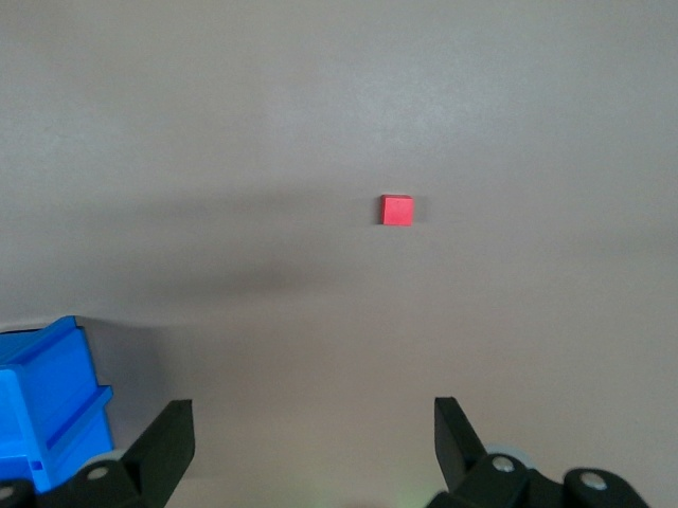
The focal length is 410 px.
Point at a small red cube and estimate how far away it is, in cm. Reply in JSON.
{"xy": [396, 206], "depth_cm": 51.8}
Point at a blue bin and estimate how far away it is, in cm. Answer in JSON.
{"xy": [53, 401], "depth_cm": 50.4}
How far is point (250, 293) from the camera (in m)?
0.578
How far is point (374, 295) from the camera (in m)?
0.581
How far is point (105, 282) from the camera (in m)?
0.570
